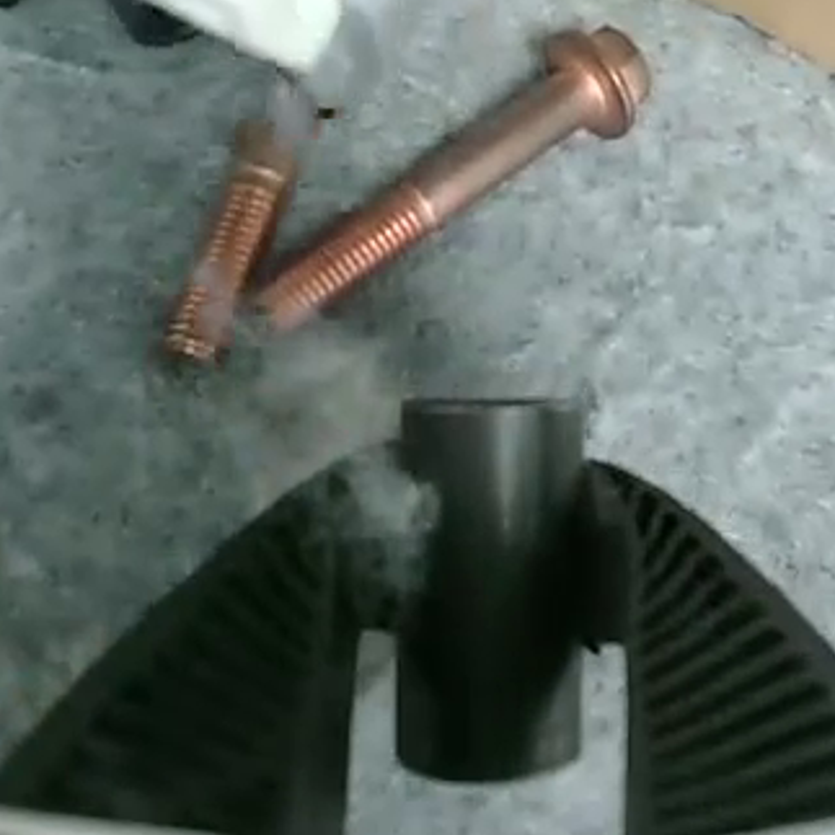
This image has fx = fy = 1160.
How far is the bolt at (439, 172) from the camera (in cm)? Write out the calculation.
True span ≈ 6.6 cm
Edge pixels: (290, 261), (640, 55)
Span in pixels = √((640 − 290)² + (261 − 55)²) = 406 px
Depth = focal length × true span / span in pixels = 1160 × 6.6 / 406 = 18.9 cm
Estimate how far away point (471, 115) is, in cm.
19.7
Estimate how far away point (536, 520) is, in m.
0.114
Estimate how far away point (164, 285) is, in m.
0.172
